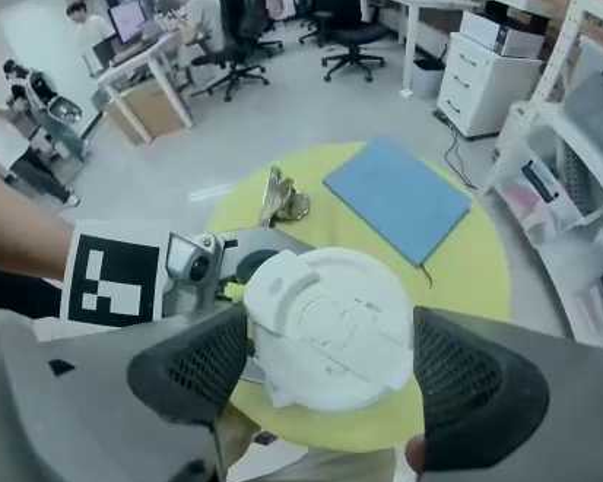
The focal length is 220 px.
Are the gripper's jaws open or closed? The jaws are open, with a wide gap between them.
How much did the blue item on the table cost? Can't tell from the photo.
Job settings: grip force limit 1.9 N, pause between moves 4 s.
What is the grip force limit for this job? 1.9 N
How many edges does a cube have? A cube has 12 edges.
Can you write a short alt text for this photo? A gripper's view of a white round object above a yellow-green round table in a busy office or lab.
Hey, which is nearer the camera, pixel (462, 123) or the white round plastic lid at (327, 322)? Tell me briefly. The closer one is the white round plastic lid at (327, 322).
